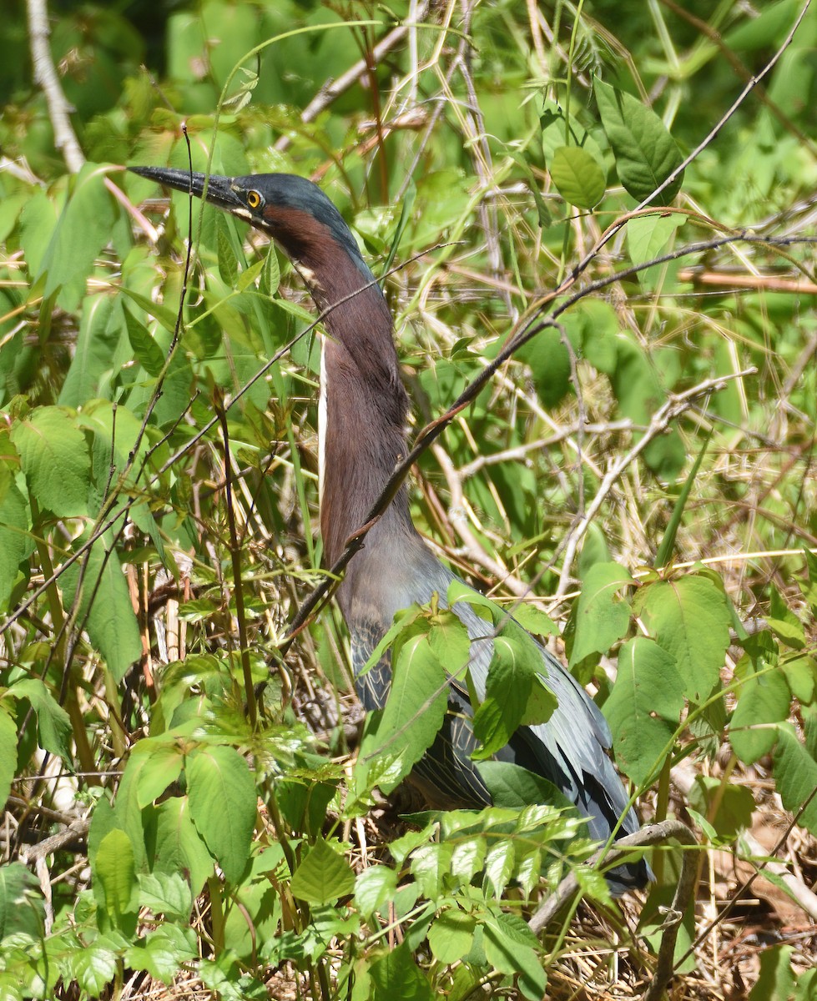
* **distance camera to the green heron (cm):** 79.0
